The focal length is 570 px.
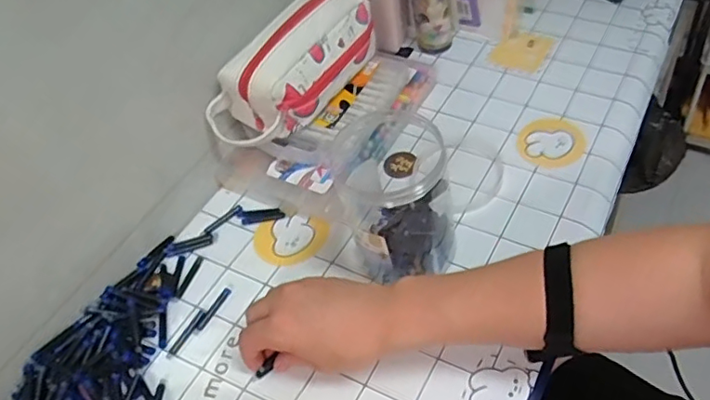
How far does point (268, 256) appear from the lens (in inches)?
24.82

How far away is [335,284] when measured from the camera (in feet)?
1.627

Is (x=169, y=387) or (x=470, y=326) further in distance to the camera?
(x=169, y=387)

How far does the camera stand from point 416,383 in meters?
0.505

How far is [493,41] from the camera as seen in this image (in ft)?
2.593

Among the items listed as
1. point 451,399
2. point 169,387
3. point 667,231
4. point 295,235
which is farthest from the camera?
point 295,235

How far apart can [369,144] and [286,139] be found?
3.69 inches

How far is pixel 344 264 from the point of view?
0.602m

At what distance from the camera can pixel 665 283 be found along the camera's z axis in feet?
1.190

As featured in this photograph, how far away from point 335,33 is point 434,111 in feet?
0.513

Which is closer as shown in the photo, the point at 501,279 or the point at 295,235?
the point at 501,279

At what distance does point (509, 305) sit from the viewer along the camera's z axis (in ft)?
1.355

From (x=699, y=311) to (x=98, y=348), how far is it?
0.518m

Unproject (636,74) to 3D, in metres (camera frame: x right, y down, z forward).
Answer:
(0.372, -0.167, 0.708)

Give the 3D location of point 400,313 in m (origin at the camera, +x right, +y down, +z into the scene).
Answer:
(0.036, 0.087, 0.440)

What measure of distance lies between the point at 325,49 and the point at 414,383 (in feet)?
1.212

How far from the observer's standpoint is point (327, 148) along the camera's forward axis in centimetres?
65.4

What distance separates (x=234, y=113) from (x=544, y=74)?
1.287 feet

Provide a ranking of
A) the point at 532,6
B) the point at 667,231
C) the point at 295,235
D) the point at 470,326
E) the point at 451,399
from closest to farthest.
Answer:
1. the point at 667,231
2. the point at 470,326
3. the point at 451,399
4. the point at 295,235
5. the point at 532,6

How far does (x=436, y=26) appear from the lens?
763 millimetres

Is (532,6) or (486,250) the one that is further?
(532,6)

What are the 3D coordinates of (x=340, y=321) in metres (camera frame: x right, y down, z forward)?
(-0.009, 0.095, 0.455)

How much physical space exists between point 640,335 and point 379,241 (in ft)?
0.763
